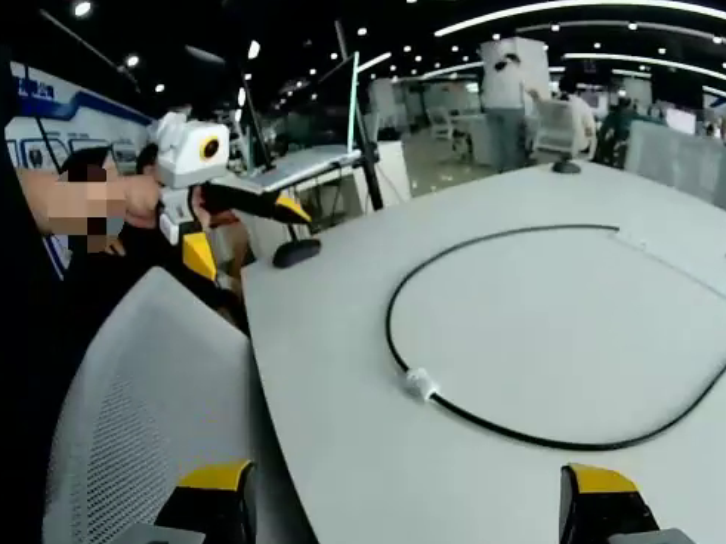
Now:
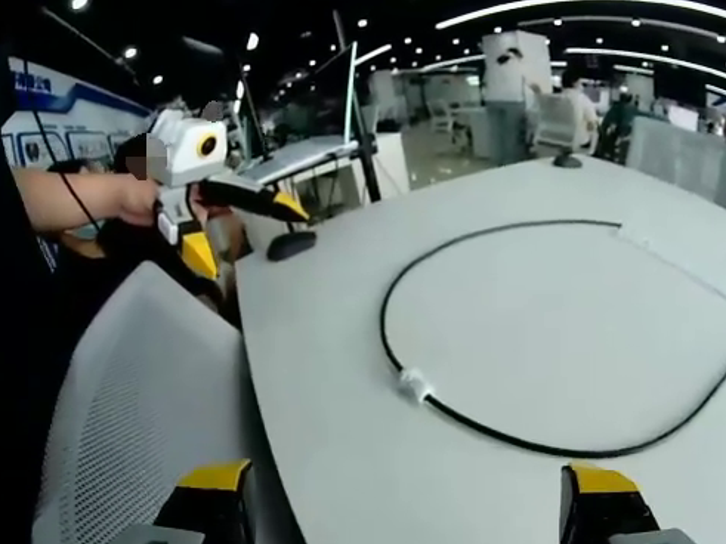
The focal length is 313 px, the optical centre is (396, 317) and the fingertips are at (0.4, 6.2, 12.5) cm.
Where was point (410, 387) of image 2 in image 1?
[416, 386]
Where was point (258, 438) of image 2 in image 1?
[267, 438]
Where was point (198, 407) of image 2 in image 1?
[207, 409]
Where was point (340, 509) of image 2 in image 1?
[351, 507]
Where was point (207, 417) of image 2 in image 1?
[216, 419]
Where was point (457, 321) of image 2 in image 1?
[462, 324]
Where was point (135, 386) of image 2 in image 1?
[144, 388]
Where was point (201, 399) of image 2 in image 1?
[210, 402]
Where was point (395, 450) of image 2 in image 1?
[402, 447]
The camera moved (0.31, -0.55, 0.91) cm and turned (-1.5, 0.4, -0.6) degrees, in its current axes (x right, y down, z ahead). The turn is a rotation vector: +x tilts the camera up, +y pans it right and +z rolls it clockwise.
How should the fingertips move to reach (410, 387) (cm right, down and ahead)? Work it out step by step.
Match in image 1: (416, 386)
Lens distortion: small
With the camera's turn undone = (416, 386) rotated by (1.5, -0.4, 0.6) degrees = (413, 378)
Parallax in y = 378 - 387 = -9 px, too small to triangulate
Estimated depth: about 25.8 cm
Right of the camera = (x - centre x) * depth / focal length = (410 - 396) * 25.8 / 313 = 1.2 cm
Down from the camera = (y - centre y) * depth / focal length = (387 - 317) * 25.8 / 313 = 5.8 cm
From the fingertips = (right, down, depth) - fingertips = (1.2, 5.8, 25.8) - (0.4, 6.2, 12.5) = (0.8, -0.4, 13.3) cm
Between the fingers? no
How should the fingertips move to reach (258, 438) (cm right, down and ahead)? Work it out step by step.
Match in image 1: (267, 438)
Lens distortion: large, but it mostly cancels out here
With the camera's turn undone = (267, 438) rotated by (1.5, -0.4, 0.6) degrees = (264, 428)
Parallax in y = 428 - 438 = -10 px
Pixels from centre = 428 - 317 = 111 px
Depth = (focal length * move down - pixels from centre * move ahead) / parallax = (313 * (-0.55) - 111 * 0.91) / (-10) = (-172.15 - 101.01) / (-10) = -273.16 / (-10) = 27.3 cm
Right of the camera: about -13.8 cm
Down from the camera: about 12.1 cm
From the fingertips = (right, down, depth) - fingertips = (-13.8, 12.1, 27.3) - (0.4, 6.2, 12.5) = (-14.2, 5.9, 14.8) cm
Between the fingers? no
